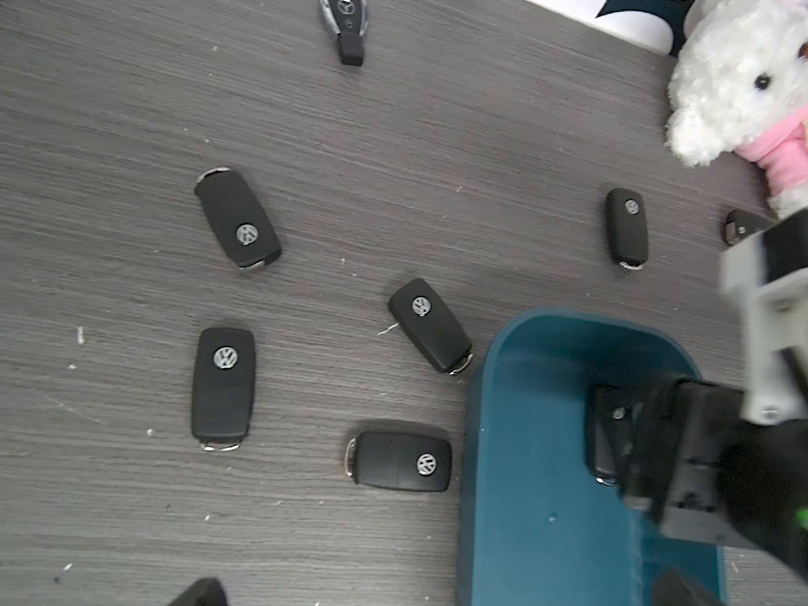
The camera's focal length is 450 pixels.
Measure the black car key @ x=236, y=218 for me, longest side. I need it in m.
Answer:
0.072 m, roughly.
